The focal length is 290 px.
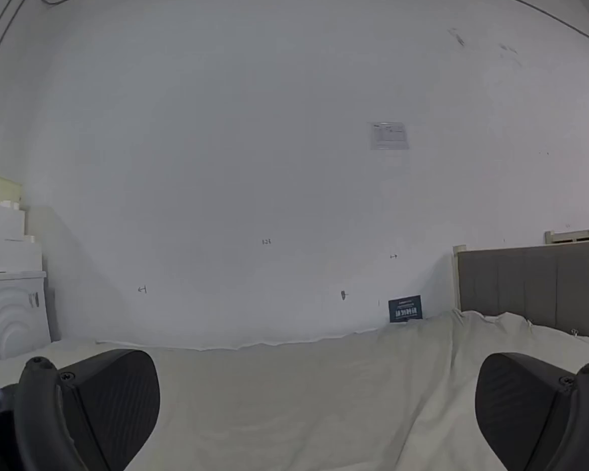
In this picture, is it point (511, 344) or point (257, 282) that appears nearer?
point (511, 344)

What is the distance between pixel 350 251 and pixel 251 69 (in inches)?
44.34

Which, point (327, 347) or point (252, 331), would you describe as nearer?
point (327, 347)

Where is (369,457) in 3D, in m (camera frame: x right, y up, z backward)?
(0.122, -0.400, -0.403)

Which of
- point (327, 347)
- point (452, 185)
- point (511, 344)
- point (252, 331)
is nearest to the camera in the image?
point (511, 344)

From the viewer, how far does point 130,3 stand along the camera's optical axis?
1.43m

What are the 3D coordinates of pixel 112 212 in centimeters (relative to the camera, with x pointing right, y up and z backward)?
(-95.8, 10.5, -131.7)

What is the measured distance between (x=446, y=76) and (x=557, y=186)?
3.822ft

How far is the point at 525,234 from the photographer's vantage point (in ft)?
4.64

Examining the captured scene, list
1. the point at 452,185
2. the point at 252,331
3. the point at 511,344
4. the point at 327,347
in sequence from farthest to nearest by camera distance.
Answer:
the point at 452,185
the point at 252,331
the point at 327,347
the point at 511,344

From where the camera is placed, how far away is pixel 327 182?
4.522ft

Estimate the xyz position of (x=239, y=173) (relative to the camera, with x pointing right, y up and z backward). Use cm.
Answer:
(-27.1, 30.1, -136.2)

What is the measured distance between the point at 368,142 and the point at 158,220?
1.14 meters

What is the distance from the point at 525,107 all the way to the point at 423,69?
2.998 feet

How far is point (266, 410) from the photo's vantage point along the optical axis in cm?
61.1

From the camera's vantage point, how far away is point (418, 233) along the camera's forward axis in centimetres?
137.5

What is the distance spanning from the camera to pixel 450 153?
1.43 meters

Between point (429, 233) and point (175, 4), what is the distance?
7.261 feet

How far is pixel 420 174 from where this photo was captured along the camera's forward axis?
4.613 ft

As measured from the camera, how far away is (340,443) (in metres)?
0.46

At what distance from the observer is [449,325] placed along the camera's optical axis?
39.17 inches

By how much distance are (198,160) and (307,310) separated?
35.54 inches
